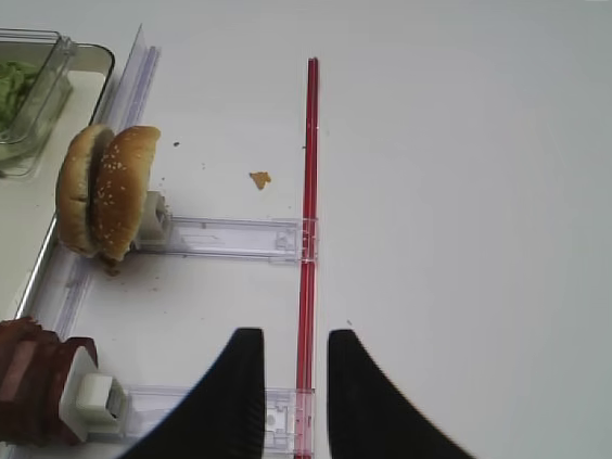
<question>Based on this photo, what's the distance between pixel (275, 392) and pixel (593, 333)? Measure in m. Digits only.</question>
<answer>0.198</answer>
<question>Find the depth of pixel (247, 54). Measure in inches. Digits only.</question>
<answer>19.1</answer>
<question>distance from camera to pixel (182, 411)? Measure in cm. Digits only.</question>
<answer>8.3</answer>
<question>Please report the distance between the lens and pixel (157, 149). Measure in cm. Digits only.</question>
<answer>41.1</answer>
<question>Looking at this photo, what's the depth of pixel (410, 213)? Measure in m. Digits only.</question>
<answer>0.383</answer>
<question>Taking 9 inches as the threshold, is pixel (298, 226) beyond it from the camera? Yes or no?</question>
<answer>Yes.</answer>
